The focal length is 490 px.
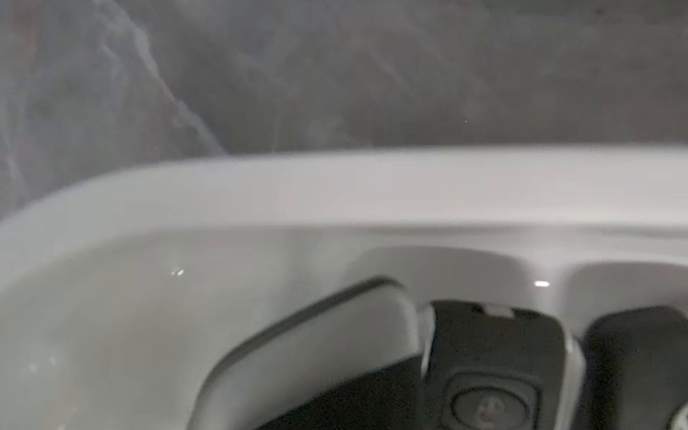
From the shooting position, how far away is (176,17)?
0.11 m

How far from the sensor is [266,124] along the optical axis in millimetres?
113

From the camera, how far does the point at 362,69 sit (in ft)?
0.37

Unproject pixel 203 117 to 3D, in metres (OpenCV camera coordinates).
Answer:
(-0.032, -0.020, 0.114)

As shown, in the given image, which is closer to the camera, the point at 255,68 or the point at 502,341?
the point at 502,341

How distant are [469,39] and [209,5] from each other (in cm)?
5.6

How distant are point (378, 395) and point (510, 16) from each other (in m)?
0.08

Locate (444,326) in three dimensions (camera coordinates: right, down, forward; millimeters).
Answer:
(18, 19, 89)

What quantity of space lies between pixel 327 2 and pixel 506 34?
0.04 meters

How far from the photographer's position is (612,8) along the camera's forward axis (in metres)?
0.11

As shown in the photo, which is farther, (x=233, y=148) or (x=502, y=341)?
(x=233, y=148)

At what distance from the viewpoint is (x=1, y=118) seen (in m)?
0.12

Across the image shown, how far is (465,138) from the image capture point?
11.1 cm

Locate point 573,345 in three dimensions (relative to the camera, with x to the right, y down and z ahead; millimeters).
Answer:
(42, 23, 92)

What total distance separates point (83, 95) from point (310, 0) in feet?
0.18

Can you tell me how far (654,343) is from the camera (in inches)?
3.58

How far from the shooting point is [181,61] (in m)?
0.11

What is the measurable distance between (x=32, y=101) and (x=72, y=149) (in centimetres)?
1.4

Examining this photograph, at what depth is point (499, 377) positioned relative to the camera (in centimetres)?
8.9

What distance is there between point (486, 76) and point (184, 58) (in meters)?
0.07
